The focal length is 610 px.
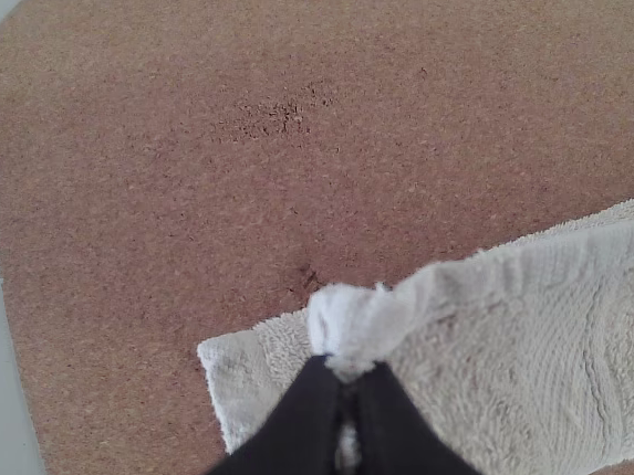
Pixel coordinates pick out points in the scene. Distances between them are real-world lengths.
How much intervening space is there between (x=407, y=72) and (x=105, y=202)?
0.133 m

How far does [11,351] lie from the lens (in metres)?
0.207

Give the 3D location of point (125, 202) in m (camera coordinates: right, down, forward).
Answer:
(-0.074, -0.013, 0.223)

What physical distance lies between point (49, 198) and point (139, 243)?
0.151ft

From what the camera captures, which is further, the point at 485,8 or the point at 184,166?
the point at 485,8

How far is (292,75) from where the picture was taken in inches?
9.48

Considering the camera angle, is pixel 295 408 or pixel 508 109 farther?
pixel 508 109

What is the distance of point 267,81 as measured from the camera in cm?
24.0

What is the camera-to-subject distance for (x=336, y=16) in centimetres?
25.1

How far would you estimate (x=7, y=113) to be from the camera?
233 mm

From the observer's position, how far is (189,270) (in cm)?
21.7

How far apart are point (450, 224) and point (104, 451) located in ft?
0.512

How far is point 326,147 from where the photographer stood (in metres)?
0.233

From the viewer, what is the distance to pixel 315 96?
0.783 ft

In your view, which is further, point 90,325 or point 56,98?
point 56,98

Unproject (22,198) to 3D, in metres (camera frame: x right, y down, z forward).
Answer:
(-0.122, -0.016, 0.223)

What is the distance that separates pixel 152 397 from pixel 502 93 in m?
0.186
